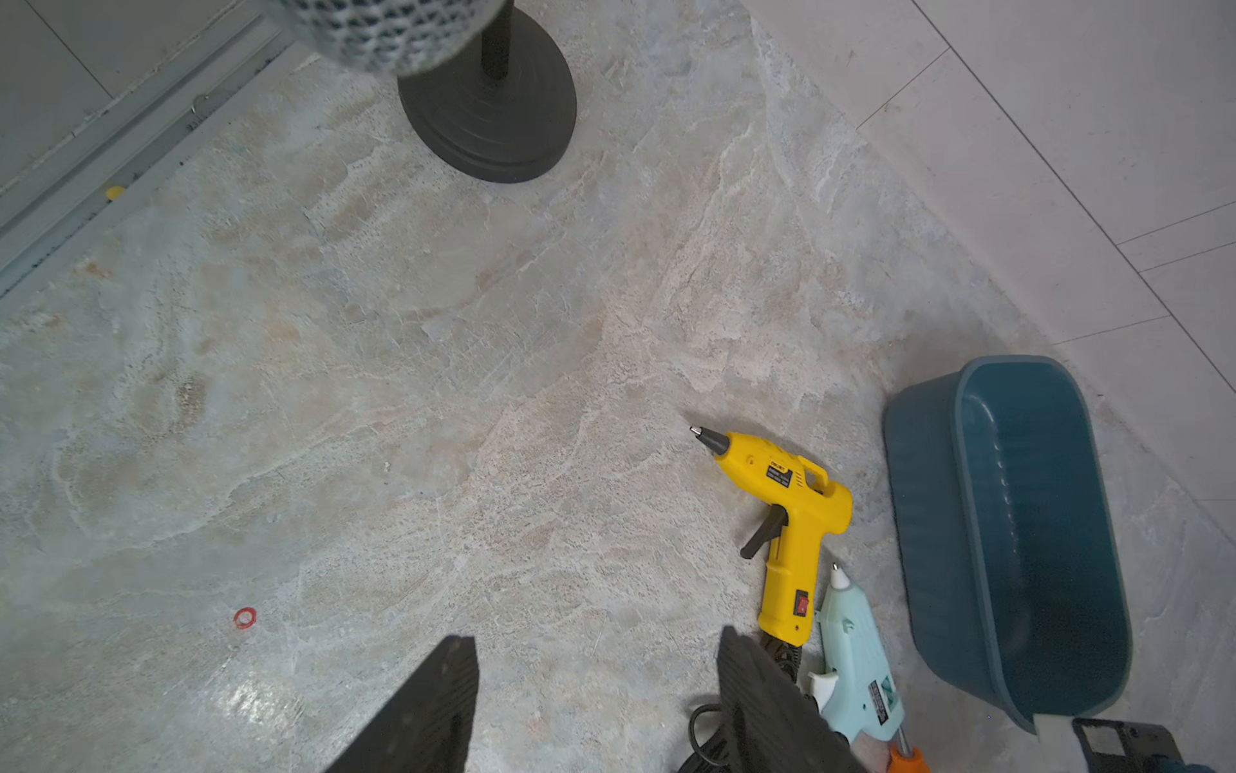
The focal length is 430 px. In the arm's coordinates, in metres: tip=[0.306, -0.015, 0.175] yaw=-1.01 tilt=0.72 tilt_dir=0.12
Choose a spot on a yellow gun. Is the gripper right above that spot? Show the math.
Yellow gun: at (788, 509)
Where the gripper would land: (499, 548)
Offset right in the picture ≈ 0.193 m
Offset up in the picture ≈ 0.017 m
Picture right, in the arm's axes = (cos(yaw), sin(yaw)) = (cos(-1.01), sin(-1.01)) = (0.532, -0.847)
Picture up, in the arm's axes = (-sin(yaw), cos(yaw)) = (0.847, 0.532)
Move = offset right × picture right + offset up × picture up = 0.193 × (0.532, -0.847) + 0.017 × (0.847, 0.532) = (0.117, -0.154) m
Target = tip + move = (0.306, -0.015) + (0.117, -0.154) = (0.423, -0.169) m
Distance to move = √(0.117² + (-0.154)²) = 0.193 m
Lined up (within 0.02 m)? 0.193 ≥ 0.02, so no
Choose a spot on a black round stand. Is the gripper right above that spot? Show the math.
Black round stand: at (487, 114)
Where the gripper would land: (499, 548)
Offset right in the picture ≈ -0.019 m
Offset up in the picture ≈ 0.240 m
Picture right, in the arm's axes = (cos(yaw), sin(yaw)) = (cos(-1.01), sin(-1.01)) = (0.532, -0.847)
Picture up, in the arm's axes = (-sin(yaw), cos(yaw)) = (0.847, 0.532)
Move = offset right × picture right + offset up × picture up = -0.019 × (0.532, -0.847) + 0.240 × (0.847, 0.532) = (0.193, 0.144) m
Target = tip + move = (0.306, -0.015) + (0.193, 0.144) = (0.499, 0.129) m
Distance to move = √(0.193² + 0.144²) = 0.241 m
Lined up (within 0.02 m)? 0.241 ≥ 0.02, so no
